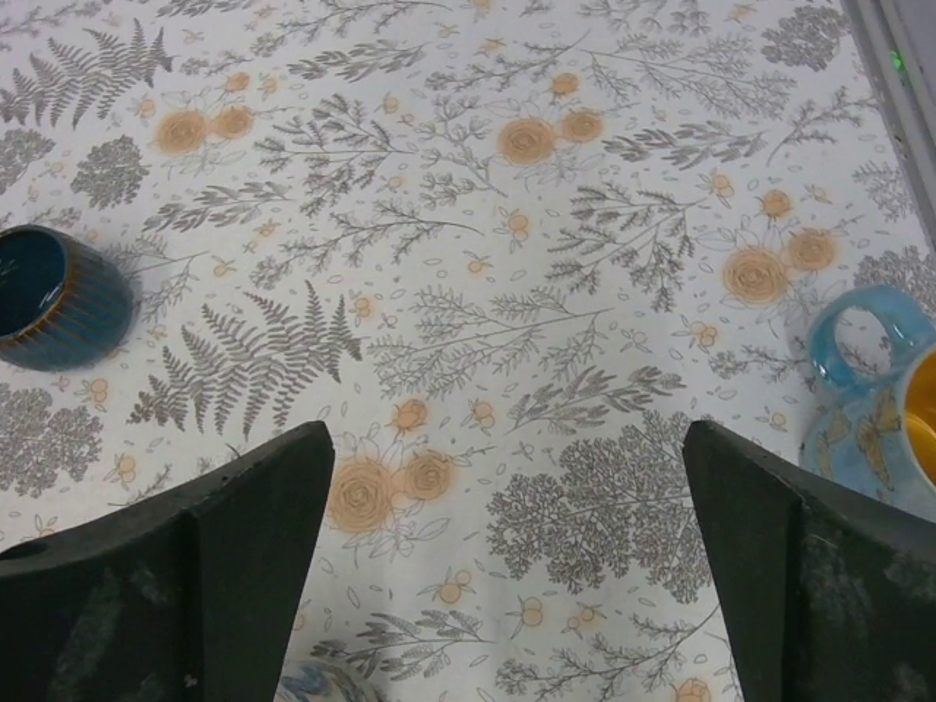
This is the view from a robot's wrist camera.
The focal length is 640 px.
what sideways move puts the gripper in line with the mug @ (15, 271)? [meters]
0.317 m left.
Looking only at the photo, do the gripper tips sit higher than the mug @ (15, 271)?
No.
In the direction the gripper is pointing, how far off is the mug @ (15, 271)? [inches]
That'd be 8.6 in.
